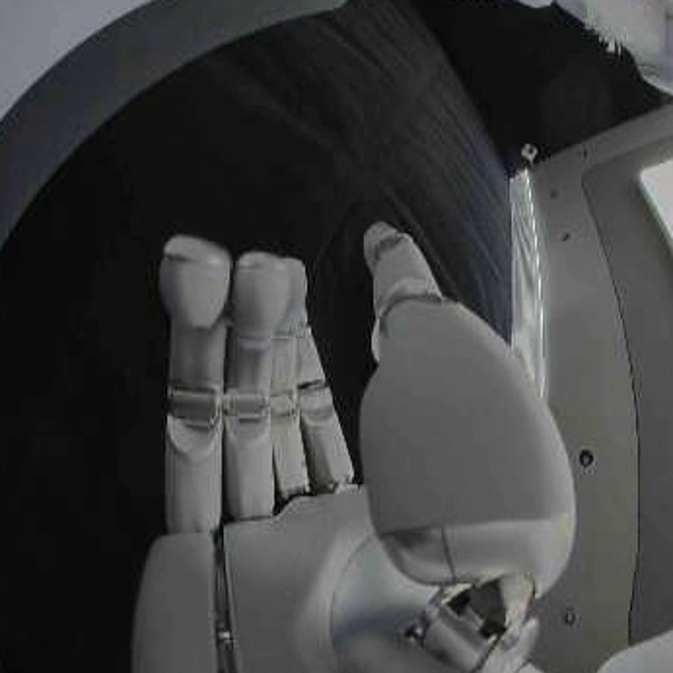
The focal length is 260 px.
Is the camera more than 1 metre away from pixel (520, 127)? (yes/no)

Yes

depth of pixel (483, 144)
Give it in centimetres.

181.5 centimetres

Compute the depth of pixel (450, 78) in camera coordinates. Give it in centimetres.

165.8 centimetres

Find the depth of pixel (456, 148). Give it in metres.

1.443 metres

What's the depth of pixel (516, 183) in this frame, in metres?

2.101 metres

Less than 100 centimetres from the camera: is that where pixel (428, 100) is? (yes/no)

No

